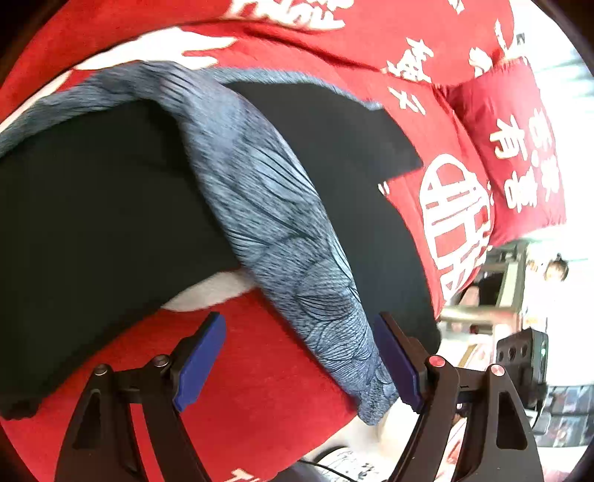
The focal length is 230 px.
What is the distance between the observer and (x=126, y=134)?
10.9 cm

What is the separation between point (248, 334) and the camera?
0.458 feet

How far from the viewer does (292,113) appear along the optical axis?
0.17 metres

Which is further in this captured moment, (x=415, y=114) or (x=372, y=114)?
(x=415, y=114)

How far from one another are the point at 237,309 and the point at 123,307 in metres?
0.07

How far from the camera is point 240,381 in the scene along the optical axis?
13.0cm

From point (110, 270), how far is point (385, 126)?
0.33 meters

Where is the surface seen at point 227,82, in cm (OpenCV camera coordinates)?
(-6.0, -14.5, 14.7)

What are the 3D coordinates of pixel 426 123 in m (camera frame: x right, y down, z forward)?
(0.257, -0.263, 0.358)

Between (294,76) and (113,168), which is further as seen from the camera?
(294,76)

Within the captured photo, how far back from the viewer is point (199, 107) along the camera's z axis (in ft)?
0.36

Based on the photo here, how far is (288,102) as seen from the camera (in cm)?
17.3

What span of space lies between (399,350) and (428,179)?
327mm

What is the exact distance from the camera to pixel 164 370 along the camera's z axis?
0.210ft

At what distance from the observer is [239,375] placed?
0.430ft

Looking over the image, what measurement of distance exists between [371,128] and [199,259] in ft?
0.77

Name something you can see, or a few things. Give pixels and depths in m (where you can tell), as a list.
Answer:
- red cushion (520, 148)
- grey-blue patterned band (281, 230)
- red blanket (259, 370): 0.137 m
- person (555, 268)
